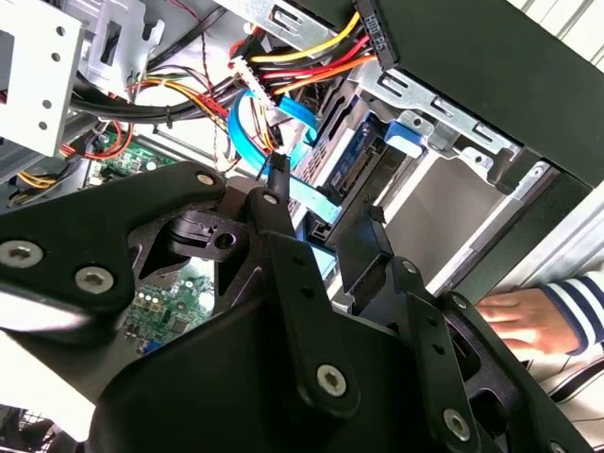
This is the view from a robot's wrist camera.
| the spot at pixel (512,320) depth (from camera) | 0.390 meters |
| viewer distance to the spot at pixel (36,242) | 0.065 meters |
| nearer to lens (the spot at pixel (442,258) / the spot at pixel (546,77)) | the spot at pixel (546,77) |
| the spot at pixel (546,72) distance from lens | 0.139 meters |
